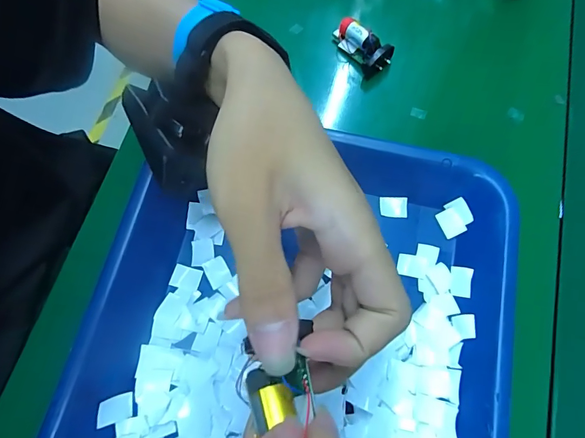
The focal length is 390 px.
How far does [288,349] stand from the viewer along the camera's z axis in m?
0.137

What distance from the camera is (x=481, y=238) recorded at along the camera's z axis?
26.0cm

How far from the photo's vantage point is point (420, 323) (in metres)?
0.254

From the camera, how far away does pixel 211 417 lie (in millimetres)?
239

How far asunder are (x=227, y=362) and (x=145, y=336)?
57 mm

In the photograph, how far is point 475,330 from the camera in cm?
23.7

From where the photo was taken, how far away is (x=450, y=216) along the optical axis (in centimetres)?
27.7

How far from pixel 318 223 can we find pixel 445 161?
0.508 feet

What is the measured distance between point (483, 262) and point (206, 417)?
20.2 cm

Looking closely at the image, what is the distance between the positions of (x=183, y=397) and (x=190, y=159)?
14.8cm

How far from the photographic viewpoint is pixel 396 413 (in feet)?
0.764

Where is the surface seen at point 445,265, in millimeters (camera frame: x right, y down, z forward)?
(109, 33, 266)

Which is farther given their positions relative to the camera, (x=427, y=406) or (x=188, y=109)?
(x=427, y=406)

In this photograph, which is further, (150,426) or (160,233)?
(160,233)

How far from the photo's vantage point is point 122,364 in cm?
24.9

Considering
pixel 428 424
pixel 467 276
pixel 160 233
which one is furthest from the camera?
pixel 160 233

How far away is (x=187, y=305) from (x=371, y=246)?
0.167m

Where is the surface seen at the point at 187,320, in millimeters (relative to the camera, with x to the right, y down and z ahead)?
(-69, 68, 263)

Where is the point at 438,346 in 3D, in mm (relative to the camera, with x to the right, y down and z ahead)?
(95, 83, 245)

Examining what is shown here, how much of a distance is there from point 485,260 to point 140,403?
239mm

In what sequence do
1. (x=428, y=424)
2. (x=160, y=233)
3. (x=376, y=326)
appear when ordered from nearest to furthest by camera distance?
(x=376, y=326)
(x=428, y=424)
(x=160, y=233)

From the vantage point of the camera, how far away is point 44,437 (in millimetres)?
221

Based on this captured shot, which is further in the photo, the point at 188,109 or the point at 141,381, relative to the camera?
the point at 141,381
